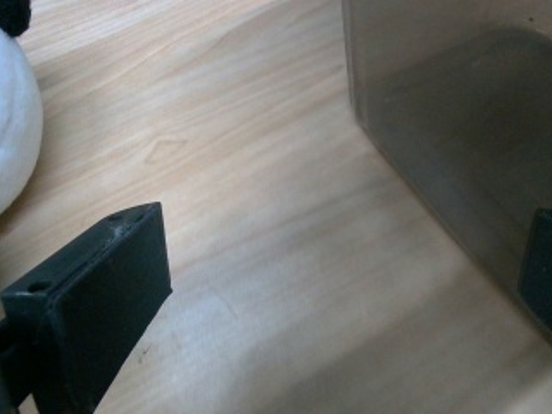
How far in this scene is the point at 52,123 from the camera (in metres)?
0.206

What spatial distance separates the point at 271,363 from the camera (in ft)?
0.430

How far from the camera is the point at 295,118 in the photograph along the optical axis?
0.186 meters

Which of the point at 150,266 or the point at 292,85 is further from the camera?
the point at 292,85

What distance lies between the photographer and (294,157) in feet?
0.571

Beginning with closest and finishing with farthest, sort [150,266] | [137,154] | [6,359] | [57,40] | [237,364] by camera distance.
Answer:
1. [6,359]
2. [150,266]
3. [237,364]
4. [137,154]
5. [57,40]

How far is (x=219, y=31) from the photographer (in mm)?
229

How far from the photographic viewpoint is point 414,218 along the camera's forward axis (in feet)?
0.494

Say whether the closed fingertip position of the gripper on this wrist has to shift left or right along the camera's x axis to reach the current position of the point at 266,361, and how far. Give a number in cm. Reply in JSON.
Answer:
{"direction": "left", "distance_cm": 2.3}

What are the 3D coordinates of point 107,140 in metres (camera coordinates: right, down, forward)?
(-0.083, -0.033, 0.195)

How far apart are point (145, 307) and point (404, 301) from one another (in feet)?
0.304

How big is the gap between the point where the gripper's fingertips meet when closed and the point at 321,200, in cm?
5.0

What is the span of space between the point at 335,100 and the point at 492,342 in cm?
12.9

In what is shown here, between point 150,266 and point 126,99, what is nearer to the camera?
point 150,266

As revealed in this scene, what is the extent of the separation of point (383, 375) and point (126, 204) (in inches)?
5.04

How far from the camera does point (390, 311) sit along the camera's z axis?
133 mm

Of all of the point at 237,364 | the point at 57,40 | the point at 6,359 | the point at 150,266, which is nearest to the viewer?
the point at 6,359

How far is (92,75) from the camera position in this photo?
22.2 centimetres

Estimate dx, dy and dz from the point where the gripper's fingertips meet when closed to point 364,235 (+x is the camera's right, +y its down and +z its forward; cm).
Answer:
(1.7, 0.4, 3.8)

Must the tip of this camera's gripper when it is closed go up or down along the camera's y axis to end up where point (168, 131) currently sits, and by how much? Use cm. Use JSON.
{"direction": "up", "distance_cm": 4.5}

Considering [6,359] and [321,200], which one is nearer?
[6,359]

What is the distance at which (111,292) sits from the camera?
0.071 meters

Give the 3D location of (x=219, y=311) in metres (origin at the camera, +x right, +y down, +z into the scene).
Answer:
(-0.021, 0.039, 0.143)

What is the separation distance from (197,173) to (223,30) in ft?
0.344

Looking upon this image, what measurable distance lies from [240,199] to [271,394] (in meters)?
0.079

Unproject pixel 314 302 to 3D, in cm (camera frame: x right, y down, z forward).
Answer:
(1.5, 3.6, 13.9)

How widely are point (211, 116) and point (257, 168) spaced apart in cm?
4.2
